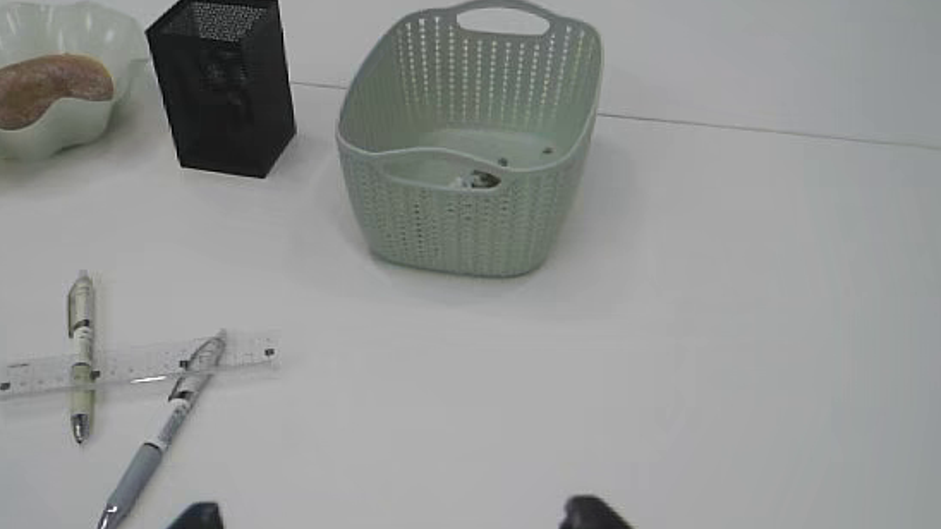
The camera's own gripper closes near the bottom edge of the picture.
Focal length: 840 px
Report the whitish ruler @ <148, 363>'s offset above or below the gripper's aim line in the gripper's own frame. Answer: 14.1 centimeters down
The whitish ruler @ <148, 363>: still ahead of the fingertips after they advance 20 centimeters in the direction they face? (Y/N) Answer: Y
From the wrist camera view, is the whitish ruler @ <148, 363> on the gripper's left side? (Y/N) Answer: Y
